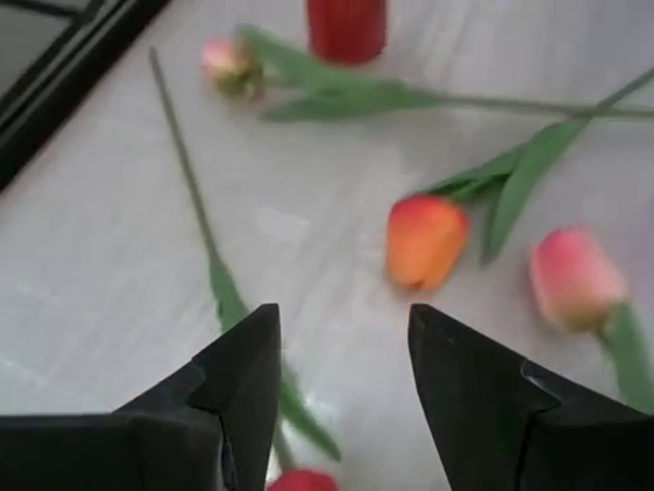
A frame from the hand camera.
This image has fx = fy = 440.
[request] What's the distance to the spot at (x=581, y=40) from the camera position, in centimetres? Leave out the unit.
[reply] 28.3
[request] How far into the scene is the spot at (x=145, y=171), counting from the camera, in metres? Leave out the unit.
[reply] 0.262
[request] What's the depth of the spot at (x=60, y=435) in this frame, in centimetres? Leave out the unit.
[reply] 3.3
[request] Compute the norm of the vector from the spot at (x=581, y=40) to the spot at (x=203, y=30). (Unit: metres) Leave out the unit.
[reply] 0.254
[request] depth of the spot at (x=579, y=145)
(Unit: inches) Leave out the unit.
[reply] 9.7
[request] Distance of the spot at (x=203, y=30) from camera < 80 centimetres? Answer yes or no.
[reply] Yes.
